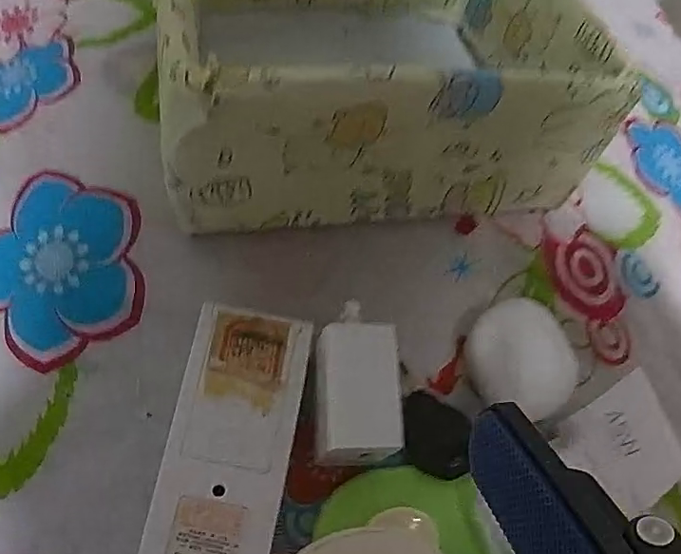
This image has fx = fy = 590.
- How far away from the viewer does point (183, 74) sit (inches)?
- about 6.5 in
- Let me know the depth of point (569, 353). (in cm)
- about 24.4 cm
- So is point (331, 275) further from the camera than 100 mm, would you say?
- yep
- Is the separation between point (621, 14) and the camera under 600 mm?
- yep
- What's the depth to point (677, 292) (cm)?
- about 29.5 cm
